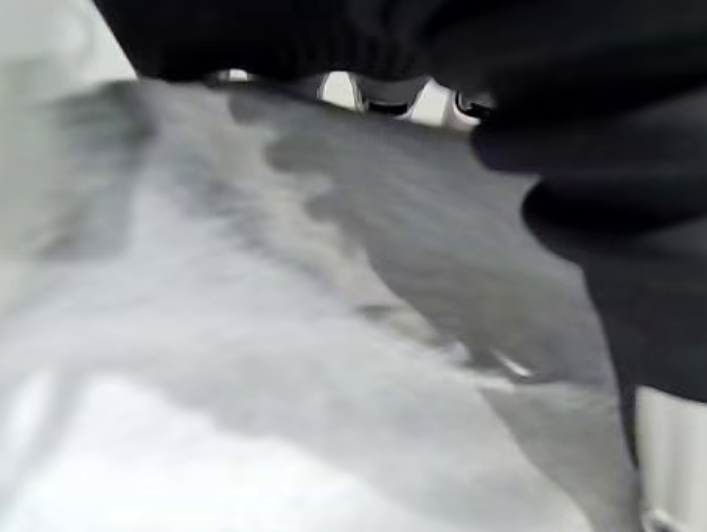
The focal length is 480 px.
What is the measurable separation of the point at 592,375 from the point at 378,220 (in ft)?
0.211

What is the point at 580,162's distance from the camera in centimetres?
6.8

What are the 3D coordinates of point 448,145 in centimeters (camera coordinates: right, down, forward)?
(2.6, -3.3, 13.6)

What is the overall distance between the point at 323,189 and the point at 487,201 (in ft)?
0.145

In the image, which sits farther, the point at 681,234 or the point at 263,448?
the point at 263,448

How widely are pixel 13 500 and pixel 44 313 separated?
0.049m

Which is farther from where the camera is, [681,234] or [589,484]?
[589,484]

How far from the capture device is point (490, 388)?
0.387ft

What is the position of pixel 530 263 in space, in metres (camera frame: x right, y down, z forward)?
(0.044, 0.000, 0.124)

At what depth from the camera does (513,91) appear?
0.070 m

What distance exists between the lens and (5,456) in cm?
11.6

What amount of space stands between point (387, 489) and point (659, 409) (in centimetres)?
5.6

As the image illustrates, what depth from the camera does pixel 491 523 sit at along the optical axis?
4.06 inches

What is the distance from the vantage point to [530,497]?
10.5 centimetres

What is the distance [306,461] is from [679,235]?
8.5cm

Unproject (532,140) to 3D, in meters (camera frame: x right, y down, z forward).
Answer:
(0.025, -0.018, 0.071)

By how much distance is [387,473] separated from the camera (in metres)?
0.109

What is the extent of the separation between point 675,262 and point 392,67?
7.9cm

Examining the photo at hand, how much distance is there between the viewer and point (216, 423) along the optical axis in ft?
0.380

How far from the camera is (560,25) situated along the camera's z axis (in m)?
0.059
